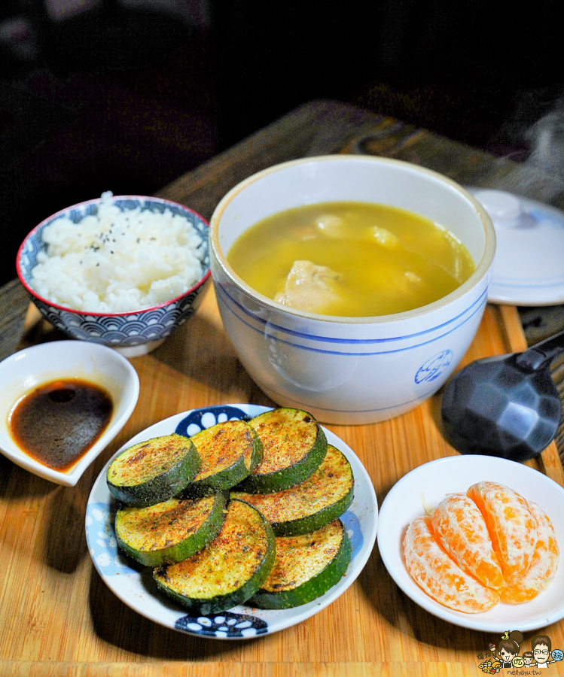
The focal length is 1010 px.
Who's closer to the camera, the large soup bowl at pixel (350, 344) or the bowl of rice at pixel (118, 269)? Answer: The large soup bowl.
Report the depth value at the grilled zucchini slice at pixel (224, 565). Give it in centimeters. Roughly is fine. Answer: 50 cm.
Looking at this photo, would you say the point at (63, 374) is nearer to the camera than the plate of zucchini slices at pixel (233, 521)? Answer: No.
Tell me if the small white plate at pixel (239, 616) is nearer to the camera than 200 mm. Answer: No.
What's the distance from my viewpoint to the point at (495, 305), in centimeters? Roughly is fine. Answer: 71 cm.
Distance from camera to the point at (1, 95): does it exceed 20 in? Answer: Yes.
